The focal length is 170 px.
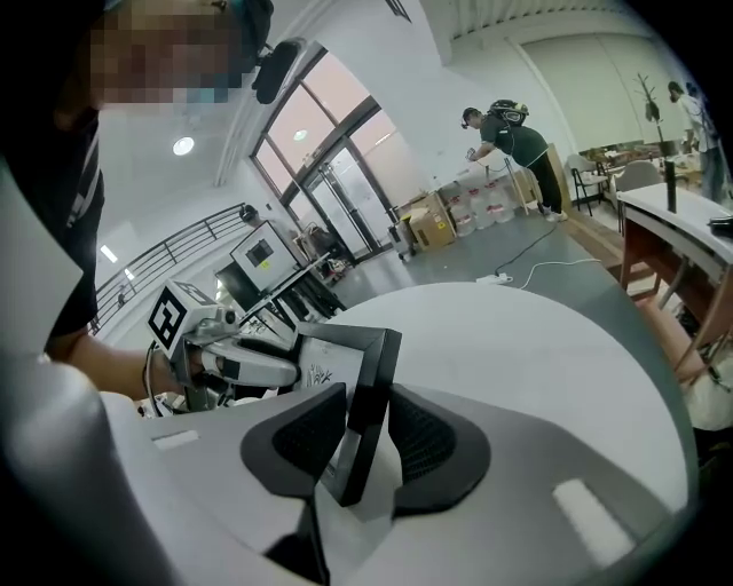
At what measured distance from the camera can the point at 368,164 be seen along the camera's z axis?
287.7 centimetres

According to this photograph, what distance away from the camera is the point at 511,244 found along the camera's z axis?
4.306 feet

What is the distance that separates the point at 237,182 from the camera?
4.138 meters

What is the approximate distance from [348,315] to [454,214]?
8.229 feet

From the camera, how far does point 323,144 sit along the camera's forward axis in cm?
281.9

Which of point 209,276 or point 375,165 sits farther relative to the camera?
point 209,276

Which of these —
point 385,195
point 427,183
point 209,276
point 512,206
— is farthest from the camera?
point 209,276

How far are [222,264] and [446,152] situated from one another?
5936 mm

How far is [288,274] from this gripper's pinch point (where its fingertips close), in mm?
1393

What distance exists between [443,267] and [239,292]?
209.5 centimetres

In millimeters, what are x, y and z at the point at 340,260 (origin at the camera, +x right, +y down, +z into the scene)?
(-606, -989, 4340)

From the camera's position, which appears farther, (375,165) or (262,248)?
(375,165)

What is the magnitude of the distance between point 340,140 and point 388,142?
986 millimetres

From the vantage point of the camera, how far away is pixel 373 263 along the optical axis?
365.4 centimetres

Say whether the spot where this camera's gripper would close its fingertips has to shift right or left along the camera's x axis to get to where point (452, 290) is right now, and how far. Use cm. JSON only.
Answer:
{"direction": "right", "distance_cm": 12.7}

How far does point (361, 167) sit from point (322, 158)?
93.9cm

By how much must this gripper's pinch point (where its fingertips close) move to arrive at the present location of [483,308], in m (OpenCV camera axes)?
(0.138, -0.043, 0.062)

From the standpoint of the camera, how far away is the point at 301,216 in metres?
4.335

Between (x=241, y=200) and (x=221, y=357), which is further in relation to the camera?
(x=241, y=200)

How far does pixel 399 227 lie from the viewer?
2.453 m

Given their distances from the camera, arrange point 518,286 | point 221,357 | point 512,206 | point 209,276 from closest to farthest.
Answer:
point 221,357 < point 518,286 < point 512,206 < point 209,276

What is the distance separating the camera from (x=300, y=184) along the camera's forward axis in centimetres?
365.0

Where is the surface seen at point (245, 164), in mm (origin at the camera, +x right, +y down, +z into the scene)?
(-3374, -3842, 3606)

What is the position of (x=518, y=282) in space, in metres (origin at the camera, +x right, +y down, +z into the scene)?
(1.042, -0.115, 0.946)

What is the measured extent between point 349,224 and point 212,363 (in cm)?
419.5

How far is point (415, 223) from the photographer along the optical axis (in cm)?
227.2
